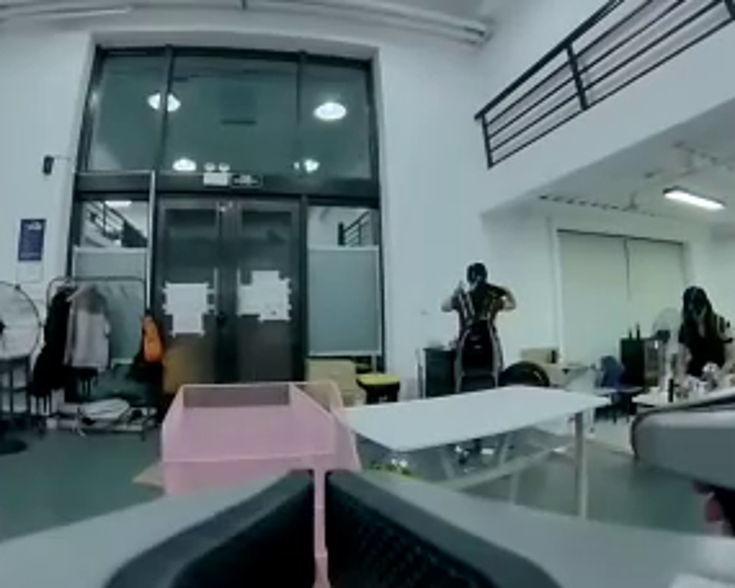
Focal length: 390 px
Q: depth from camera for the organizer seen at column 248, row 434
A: 66.2 cm
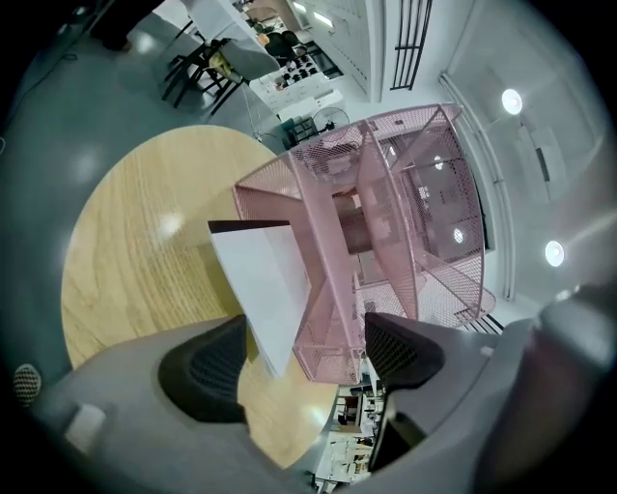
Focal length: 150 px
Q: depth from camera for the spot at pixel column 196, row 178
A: 10.8 cm
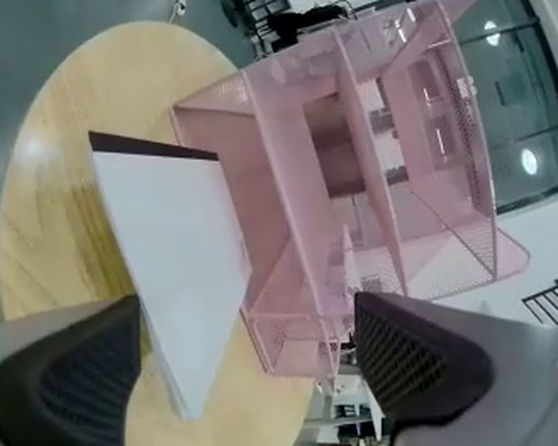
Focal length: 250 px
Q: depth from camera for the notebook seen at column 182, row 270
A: 11.0 cm
